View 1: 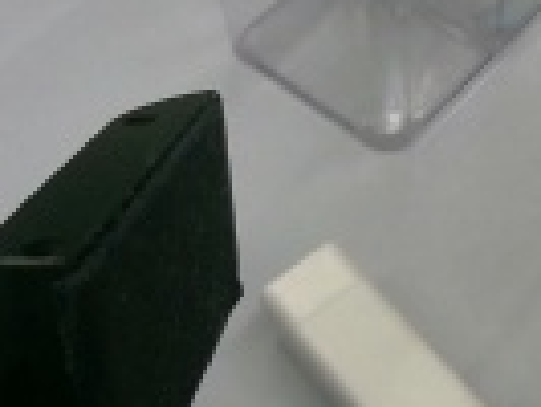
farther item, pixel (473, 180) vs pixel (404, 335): pixel (473, 180)
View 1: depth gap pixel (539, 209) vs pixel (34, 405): 124 mm
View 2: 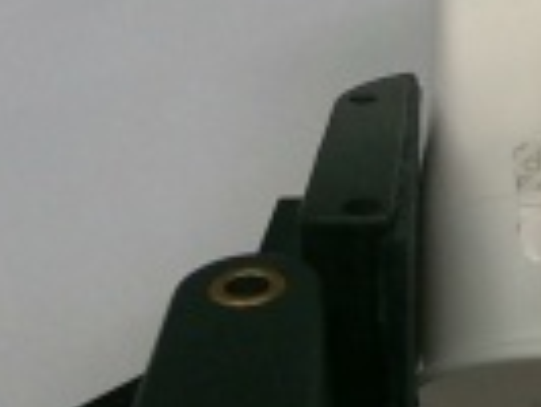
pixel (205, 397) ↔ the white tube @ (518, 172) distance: 41 mm
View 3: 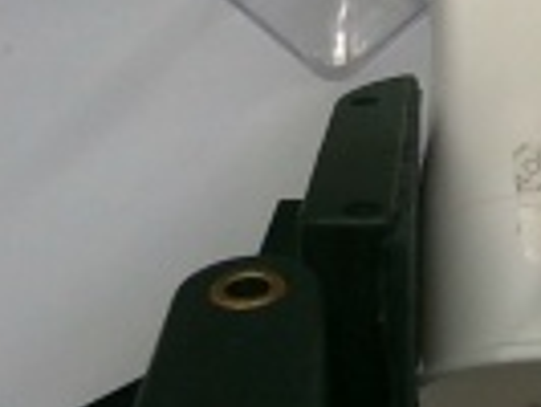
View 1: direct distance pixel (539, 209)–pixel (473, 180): 17 mm
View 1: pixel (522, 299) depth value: 193 mm
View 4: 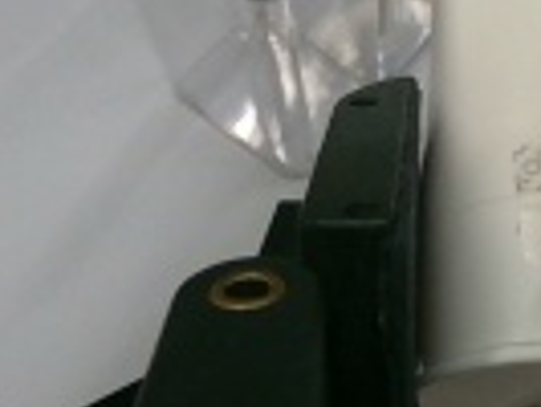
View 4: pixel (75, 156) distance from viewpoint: 309 mm
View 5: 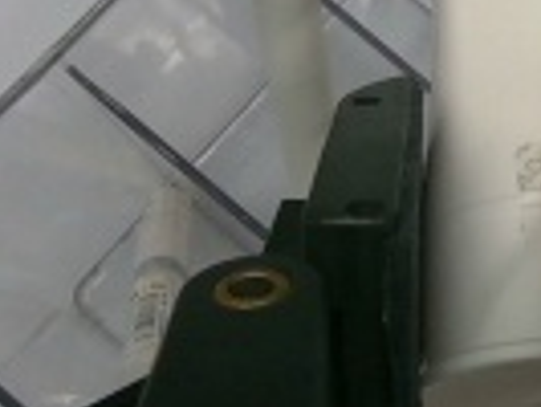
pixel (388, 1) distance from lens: 253 mm
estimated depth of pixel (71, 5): 260 mm
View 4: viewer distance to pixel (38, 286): 293 mm
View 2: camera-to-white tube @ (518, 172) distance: 87 mm
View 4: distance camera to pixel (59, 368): 282 mm
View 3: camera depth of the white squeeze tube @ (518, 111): 92 mm
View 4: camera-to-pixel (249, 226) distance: 292 mm
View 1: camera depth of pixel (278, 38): 218 mm
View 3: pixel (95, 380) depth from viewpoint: 244 mm
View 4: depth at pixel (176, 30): 255 mm
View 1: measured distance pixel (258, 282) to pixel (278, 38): 59 mm
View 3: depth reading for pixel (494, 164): 89 mm
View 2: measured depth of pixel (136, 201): 173 mm
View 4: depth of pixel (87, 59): 324 mm
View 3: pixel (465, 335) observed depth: 84 mm
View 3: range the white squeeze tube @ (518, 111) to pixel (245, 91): 191 mm
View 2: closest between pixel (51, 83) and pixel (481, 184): pixel (481, 184)
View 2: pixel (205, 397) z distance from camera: 64 mm
